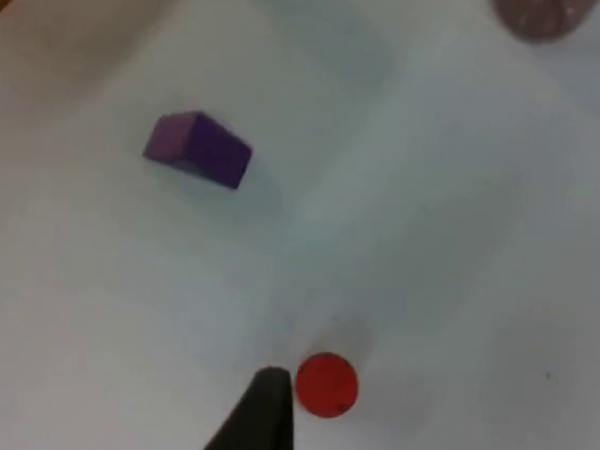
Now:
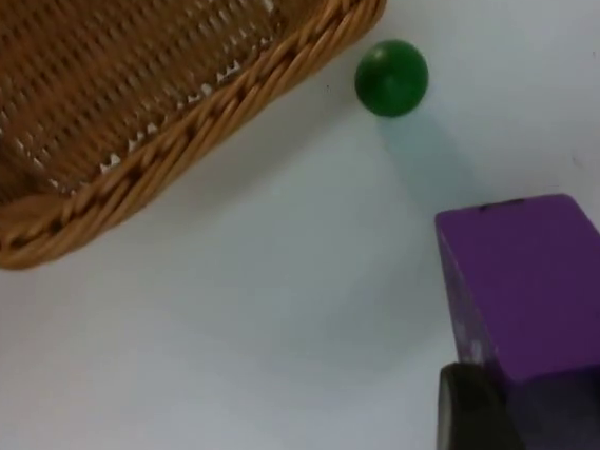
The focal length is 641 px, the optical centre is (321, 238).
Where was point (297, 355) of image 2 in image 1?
[214, 201]
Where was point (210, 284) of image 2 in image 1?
[107, 159]
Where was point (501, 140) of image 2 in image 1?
out of view
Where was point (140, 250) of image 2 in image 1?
[27, 147]
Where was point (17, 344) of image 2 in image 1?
out of view
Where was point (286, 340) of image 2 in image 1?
[199, 191]
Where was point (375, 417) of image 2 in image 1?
[305, 234]
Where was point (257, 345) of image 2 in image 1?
[172, 202]
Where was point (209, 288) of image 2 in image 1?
[107, 164]
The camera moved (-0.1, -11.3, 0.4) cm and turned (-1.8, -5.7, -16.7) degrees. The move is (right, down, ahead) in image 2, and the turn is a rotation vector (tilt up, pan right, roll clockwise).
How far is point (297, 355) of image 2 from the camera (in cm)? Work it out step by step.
Same point in image 1: (214, 201)
Lens distortion: small
Without the rotation = (214, 201) rotated by (1.8, 5.7, 16.7) degrees = (295, 162)
Shift in y = 162 - 355 = -193 px
Pixels from centre = 162 - 238 = -76 px
Depth = (focal length · move down - pixels from centre · move ahead) / shift = (641 · (-11.3) - (-76) · 0.4) / (-193) = (-7243.3 - (-30.4)) / (-193) = -7212.9 / (-193) = 37.4 cm
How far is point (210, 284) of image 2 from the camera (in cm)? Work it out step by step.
Same point in image 1: (107, 159)
Lens distortion: small
Without the rotation = (107, 159) rotated by (1.8, 5.7, 16.7) degrees = (208, 93)
Shift in y = 93 - 284 = -191 px
Pixels from centre = 93 - 238 = -145 px
Depth = (focal length · move down - pixels from centre · move ahead) / shift = (641 · (-11.3) - (-145) · 0.4) / (-191) = (-7243.3 - (-58)) / (-191) = -7185.3 / (-191) = 37.6 cm
